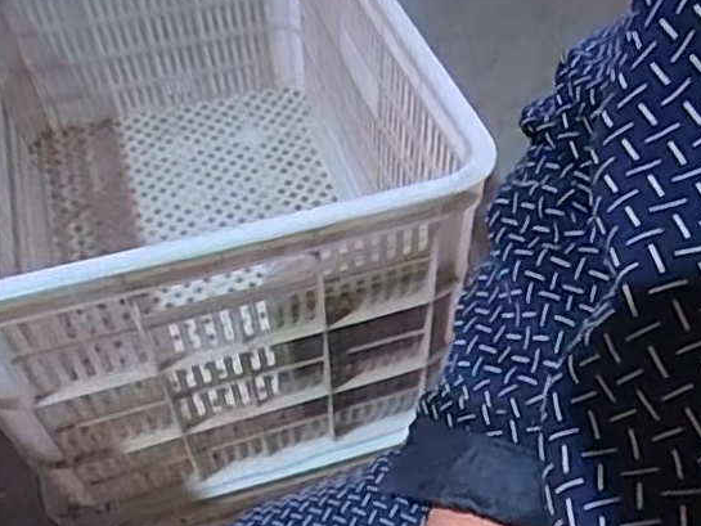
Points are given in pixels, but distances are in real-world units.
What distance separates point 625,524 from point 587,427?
0.116 ft

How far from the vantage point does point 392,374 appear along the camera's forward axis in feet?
2.26

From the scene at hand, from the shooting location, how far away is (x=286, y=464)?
28.84 inches

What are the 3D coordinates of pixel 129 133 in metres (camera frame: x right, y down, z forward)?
(-0.291, -0.169, 1.055)

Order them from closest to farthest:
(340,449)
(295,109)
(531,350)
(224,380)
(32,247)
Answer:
(531,350), (224,380), (340,449), (32,247), (295,109)

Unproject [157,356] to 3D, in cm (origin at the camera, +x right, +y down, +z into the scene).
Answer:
(-14.2, 7.1, 57.8)

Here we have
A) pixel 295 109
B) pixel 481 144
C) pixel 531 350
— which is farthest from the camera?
pixel 295 109

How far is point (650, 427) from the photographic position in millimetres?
197

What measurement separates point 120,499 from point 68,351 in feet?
0.72

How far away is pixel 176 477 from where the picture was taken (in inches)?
27.89

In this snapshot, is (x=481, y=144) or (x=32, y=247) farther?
(x=32, y=247)

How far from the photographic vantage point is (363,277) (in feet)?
1.94

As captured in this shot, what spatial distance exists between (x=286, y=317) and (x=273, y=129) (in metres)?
0.52

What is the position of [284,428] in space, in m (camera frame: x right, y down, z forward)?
(-0.060, 0.153, 0.704)

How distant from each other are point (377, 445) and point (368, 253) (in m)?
0.24

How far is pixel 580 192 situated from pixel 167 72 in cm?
82.3

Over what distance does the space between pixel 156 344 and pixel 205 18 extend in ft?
1.97

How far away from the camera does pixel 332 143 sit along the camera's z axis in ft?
3.23

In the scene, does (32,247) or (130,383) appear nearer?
(130,383)

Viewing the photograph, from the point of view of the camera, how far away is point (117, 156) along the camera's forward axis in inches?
40.87

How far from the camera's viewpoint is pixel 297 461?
0.73 m

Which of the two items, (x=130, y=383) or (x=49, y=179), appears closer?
(x=130, y=383)

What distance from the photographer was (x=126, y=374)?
577mm
